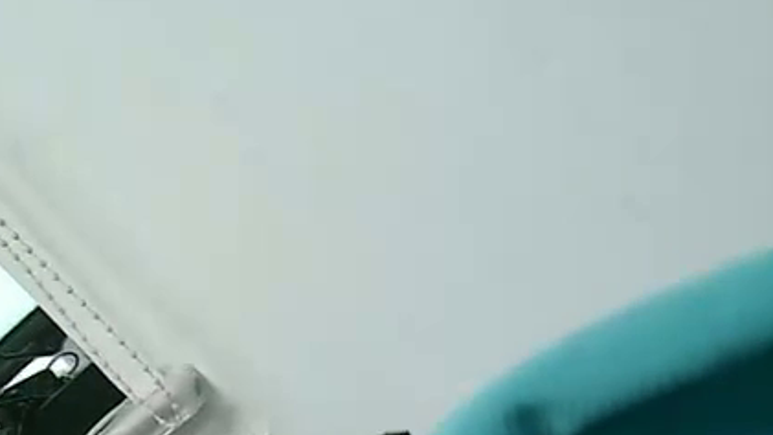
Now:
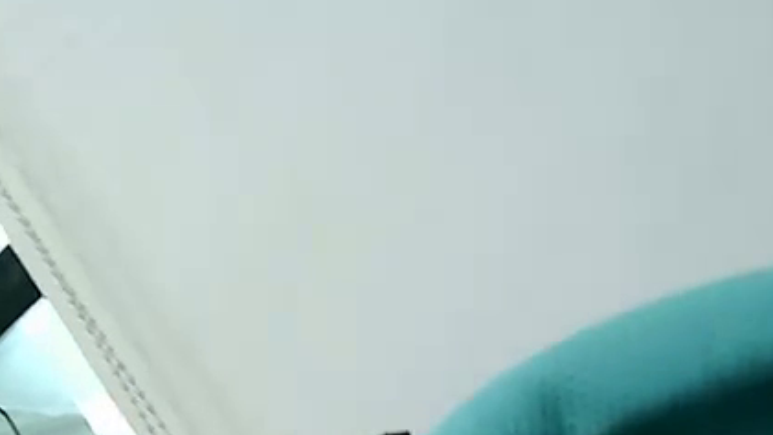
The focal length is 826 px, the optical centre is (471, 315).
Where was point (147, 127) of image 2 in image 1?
out of view
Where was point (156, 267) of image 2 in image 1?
out of view
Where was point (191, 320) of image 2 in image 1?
[35, 141]
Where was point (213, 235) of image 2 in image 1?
[45, 48]
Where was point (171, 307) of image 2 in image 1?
[10, 128]
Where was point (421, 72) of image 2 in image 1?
out of view
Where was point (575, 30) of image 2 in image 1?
out of view
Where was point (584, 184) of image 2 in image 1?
out of view
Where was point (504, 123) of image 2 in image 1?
out of view
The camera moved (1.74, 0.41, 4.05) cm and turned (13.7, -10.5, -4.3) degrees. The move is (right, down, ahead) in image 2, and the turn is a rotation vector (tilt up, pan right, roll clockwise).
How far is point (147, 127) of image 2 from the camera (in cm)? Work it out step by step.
Match in image 1: out of view, so can't triangulate
Estimated depth ≈ 64.8 cm
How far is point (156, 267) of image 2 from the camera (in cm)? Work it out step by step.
Match in image 1: out of view, so can't triangulate
Estimated depth ≈ 65.7 cm
